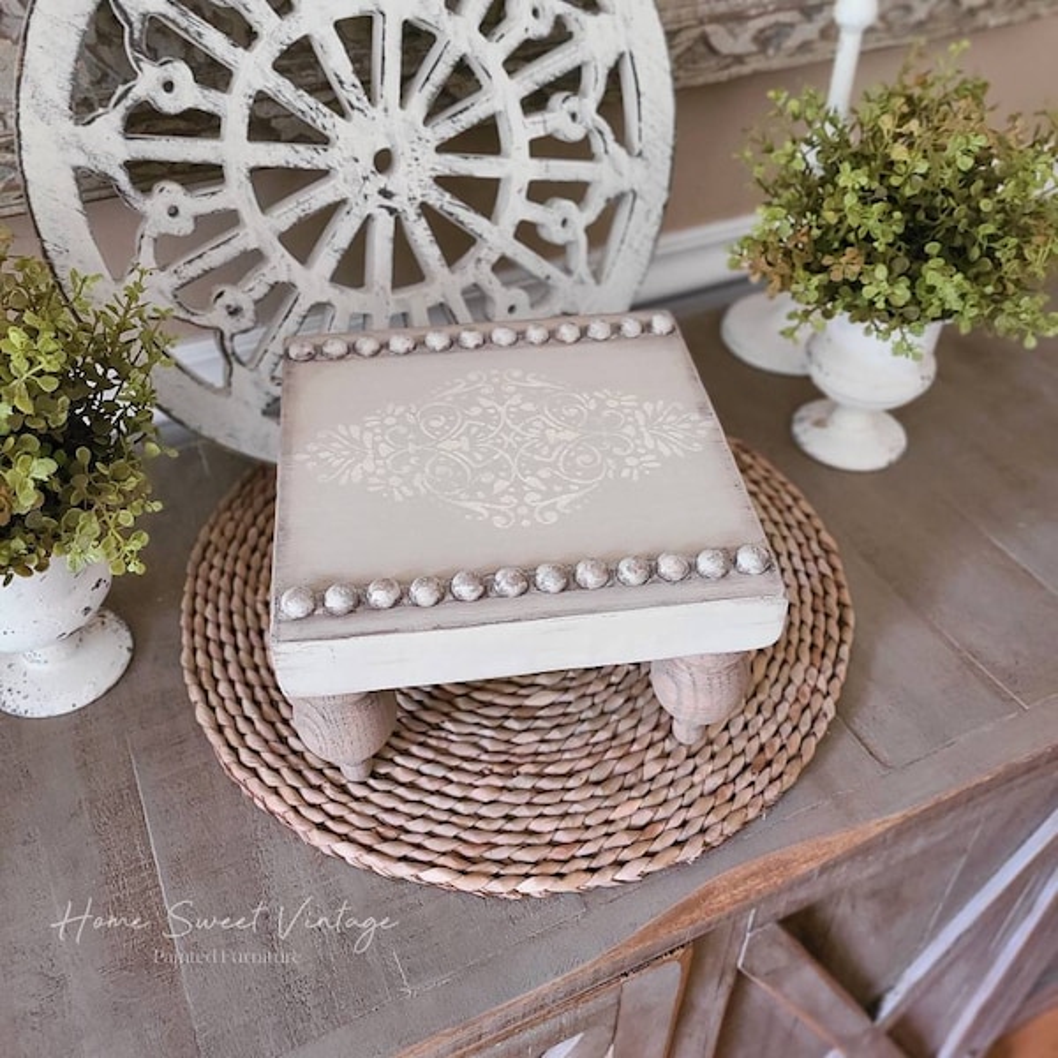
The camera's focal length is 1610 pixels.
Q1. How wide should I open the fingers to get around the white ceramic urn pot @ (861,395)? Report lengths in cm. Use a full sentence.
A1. The white ceramic urn pot @ (861,395) measures 7.7 cm across.

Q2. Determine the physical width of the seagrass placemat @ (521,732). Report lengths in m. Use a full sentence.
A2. The span of the seagrass placemat @ (521,732) from edge to edge is 0.351 m.

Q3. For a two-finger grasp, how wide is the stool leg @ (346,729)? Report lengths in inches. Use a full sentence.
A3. For the stool leg @ (346,729), the width is 2.0 in.

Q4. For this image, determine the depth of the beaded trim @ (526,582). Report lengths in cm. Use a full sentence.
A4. Looking through the camera, the beaded trim @ (526,582) is about 80.3 cm away.

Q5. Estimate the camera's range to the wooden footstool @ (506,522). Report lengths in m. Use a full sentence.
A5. Measured from the camera, the wooden footstool @ (506,522) is 0.832 m away.

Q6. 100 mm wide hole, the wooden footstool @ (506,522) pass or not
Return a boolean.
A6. False

